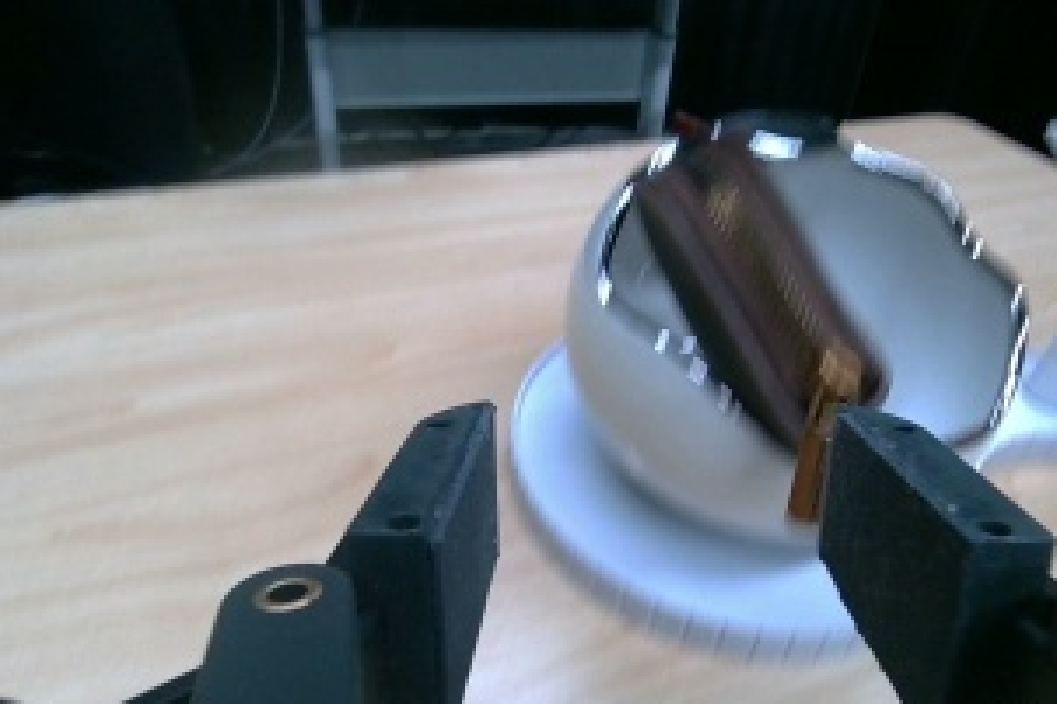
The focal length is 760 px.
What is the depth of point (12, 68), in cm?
146.6
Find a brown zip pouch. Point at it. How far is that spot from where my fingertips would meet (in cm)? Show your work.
Where the fingertips would meet: at (653, 471), depth ~ 11.4 cm
Brown zip pouch: at (785, 352), depth ~ 17.4 cm
Forward = object depth - fingertip depth = 17.4 - 11.4 = 6.0 cm
Right of the fingertips ~ 3.6 cm
Down from the fingertips ~ -2.3 cm
Distance = sqrt(forward**2 + right**2 + down**2) = sqrt(6.0**2 + 3.6**2 + (-2.3)**2) = 7.4 cm
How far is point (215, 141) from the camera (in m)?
1.703
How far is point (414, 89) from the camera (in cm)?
158.6
